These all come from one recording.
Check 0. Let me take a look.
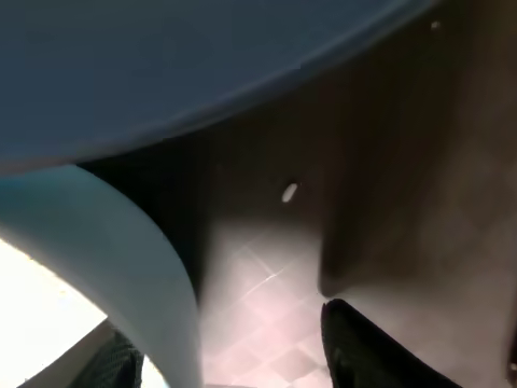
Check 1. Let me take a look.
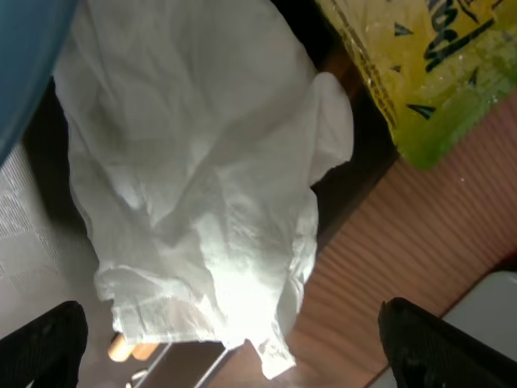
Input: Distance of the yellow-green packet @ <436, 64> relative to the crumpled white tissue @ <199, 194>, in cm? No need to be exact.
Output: 7 cm
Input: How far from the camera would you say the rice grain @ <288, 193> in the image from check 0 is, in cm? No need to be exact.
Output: 9 cm
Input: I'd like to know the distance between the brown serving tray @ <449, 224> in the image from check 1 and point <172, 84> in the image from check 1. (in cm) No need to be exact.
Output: 15 cm
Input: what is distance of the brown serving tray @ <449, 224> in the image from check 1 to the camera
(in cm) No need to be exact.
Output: 17 cm
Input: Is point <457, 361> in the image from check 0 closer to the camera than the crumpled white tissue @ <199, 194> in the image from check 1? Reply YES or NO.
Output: NO
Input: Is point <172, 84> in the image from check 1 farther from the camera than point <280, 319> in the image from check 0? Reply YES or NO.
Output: NO
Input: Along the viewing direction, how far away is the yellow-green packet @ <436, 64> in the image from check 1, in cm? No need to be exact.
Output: 10 cm
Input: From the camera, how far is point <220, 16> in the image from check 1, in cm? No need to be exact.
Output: 8 cm
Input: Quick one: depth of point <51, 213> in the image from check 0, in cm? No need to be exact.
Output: 6 cm
